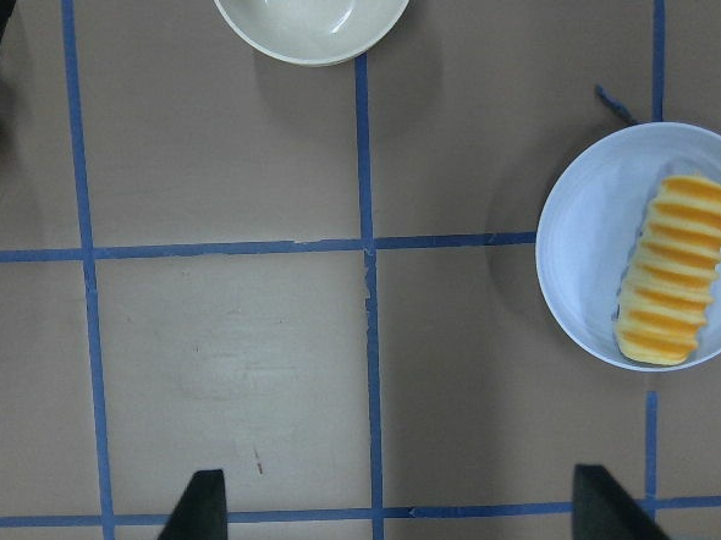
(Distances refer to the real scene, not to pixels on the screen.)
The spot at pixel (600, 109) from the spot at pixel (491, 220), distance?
12.7 centimetres.
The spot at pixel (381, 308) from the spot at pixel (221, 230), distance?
15.2 centimetres.
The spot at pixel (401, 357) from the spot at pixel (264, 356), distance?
11.9 centimetres.
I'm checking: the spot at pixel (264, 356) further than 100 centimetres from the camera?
No.
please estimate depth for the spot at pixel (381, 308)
48.7 centimetres.
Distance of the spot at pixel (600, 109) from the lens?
47.5 centimetres.
